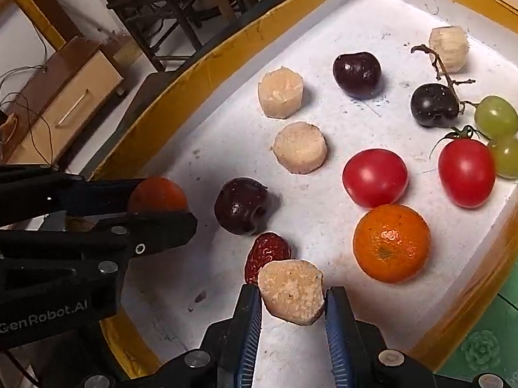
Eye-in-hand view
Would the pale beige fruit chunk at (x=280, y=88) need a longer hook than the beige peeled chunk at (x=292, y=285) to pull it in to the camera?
yes
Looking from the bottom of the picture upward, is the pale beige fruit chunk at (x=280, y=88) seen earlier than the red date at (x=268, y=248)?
no
